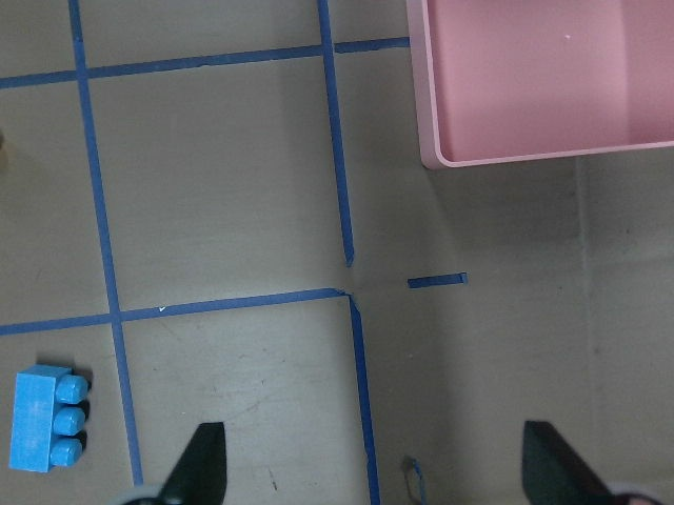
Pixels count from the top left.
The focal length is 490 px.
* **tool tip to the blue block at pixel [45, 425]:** 438 millimetres.
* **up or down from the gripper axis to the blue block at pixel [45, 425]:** Down.
